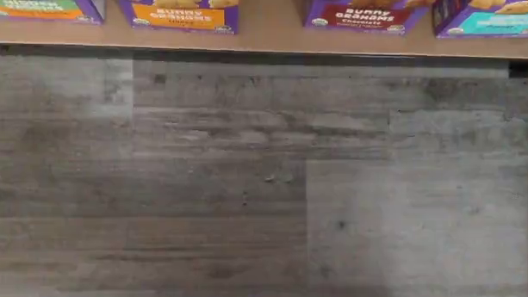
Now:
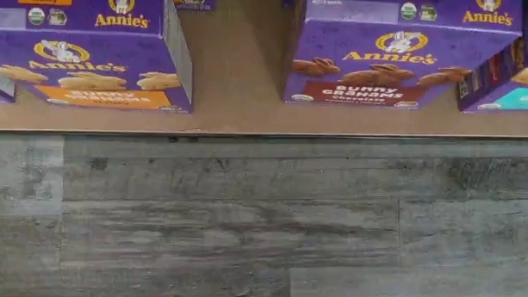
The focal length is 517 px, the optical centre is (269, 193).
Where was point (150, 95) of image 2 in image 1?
[212, 14]
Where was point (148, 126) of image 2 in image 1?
[203, 44]
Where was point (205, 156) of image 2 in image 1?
[241, 74]
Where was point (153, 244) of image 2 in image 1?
[202, 140]
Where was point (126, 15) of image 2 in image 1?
out of view
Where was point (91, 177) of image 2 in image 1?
[154, 89]
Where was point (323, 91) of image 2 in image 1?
[336, 14]
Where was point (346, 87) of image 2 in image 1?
[353, 10]
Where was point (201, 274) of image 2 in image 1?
[238, 163]
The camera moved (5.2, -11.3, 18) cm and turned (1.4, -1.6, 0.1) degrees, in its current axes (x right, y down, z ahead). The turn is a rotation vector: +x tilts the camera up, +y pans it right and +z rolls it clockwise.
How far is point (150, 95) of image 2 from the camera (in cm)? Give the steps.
Match in image 1: (212, 14)
Lens distortion: small
With the camera's turn undone = (212, 14) rotated by (-1.4, 1.6, -0.1) degrees = (227, 29)
Parallax in x = 227 - 150 = 77 px
Pixels from centre = 227 - 269 = -42 px
Depth = (focal length × move right - pixels from centre × move ahead) / parallax = (517 × 5.2 - (-42) × 18) / 77 = (2688.4 - (-756)) / 77 = 3444.4 / 77 = 44.7 cm
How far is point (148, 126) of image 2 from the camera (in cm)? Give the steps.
Match in image 1: (203, 44)
Lens distortion: small
With the camera's turn undone = (203, 44) rotated by (-1.4, 1.6, -0.1) degrees = (218, 58)
Parallax in x = 218 - 148 = 70 px
Pixels from centre = 218 - 269 = -51 px
Depth = (focal length × move right - pixels from centre × move ahead) / parallax = (517 × 5.2 - (-51) × 18) / 70 = (2688.4 - (-918)) / 70 = 3606.4 / 70 = 51.5 cm
